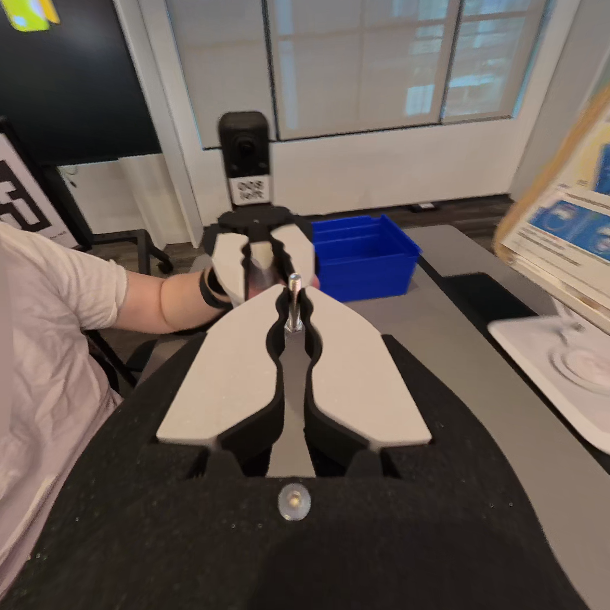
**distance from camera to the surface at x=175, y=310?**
Approximately 0.45 m.

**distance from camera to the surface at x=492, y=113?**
Approximately 2.72 m.

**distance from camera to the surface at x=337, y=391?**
Approximately 0.07 m.

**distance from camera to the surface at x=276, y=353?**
Approximately 0.10 m.

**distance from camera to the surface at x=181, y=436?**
Approximately 0.06 m.

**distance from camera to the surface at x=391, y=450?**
Approximately 0.06 m.

